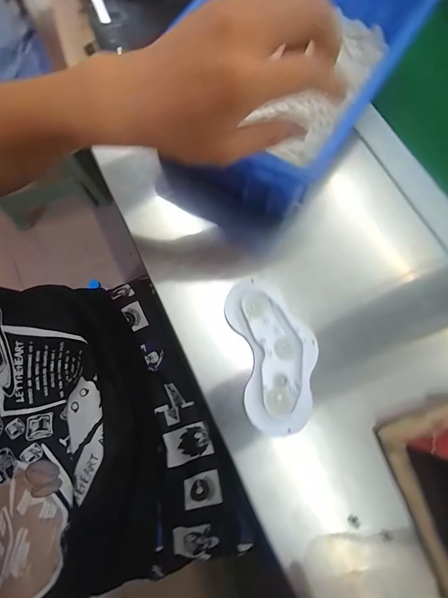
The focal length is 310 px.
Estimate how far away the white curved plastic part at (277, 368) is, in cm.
30.0
